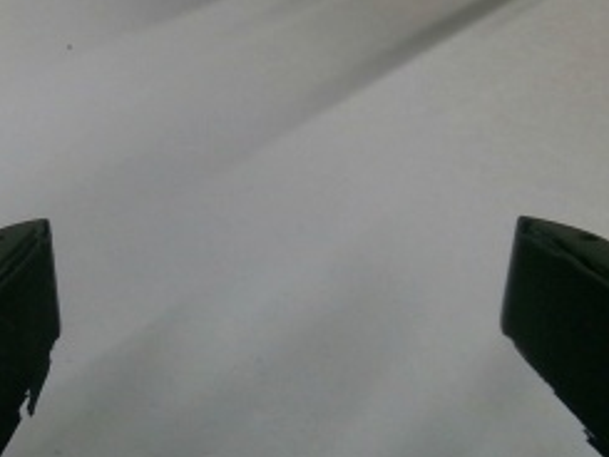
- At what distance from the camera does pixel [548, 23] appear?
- about 8.7 in
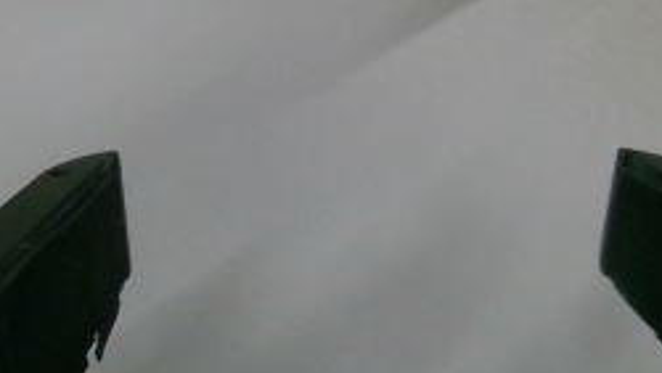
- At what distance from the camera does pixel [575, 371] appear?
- about 4.8 in
